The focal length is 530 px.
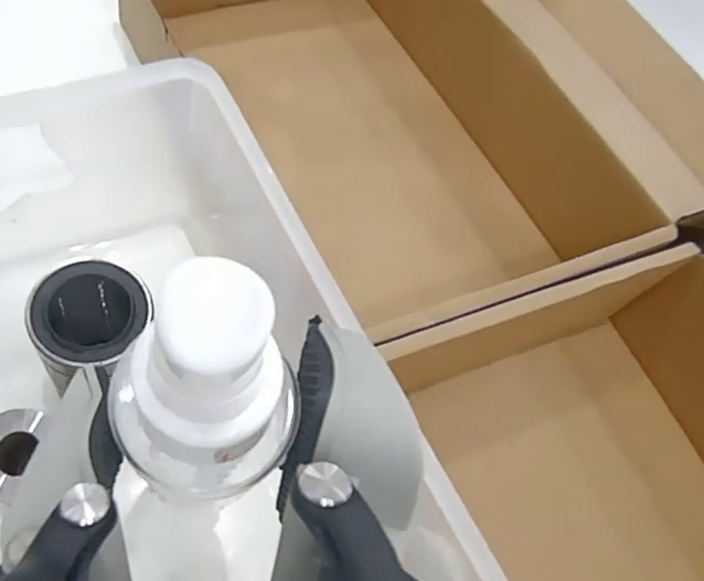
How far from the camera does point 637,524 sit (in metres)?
0.30

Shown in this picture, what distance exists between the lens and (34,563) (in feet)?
0.21

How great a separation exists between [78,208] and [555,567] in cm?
30.7

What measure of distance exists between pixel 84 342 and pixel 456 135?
0.30 m

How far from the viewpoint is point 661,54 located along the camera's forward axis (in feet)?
1.73

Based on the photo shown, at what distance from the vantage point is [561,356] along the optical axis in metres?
0.34

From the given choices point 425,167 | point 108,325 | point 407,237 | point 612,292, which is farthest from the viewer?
point 425,167

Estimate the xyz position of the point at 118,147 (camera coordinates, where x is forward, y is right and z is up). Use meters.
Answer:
(0.248, -0.112, 0.071)

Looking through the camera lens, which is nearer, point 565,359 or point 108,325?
point 108,325

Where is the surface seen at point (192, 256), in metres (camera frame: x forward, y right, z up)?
(0.301, -0.093, 0.021)

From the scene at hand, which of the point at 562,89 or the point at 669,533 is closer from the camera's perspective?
the point at 669,533

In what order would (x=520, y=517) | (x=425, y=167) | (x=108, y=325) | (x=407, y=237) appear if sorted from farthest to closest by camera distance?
(x=425, y=167) → (x=407, y=237) → (x=520, y=517) → (x=108, y=325)

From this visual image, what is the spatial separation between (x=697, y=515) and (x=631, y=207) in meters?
0.17

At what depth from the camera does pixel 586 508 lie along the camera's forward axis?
292mm

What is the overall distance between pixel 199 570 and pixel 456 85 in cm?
36.7

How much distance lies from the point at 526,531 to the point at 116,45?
41.0 cm

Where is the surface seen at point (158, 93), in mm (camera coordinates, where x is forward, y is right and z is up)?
(237, -87, 90)

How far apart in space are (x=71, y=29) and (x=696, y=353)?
0.46 m

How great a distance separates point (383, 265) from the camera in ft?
1.10

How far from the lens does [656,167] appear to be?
36.9 cm

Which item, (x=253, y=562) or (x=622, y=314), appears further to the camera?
(x=622, y=314)

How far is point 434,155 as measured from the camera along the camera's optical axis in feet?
1.31

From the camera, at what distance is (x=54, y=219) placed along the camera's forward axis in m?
0.26
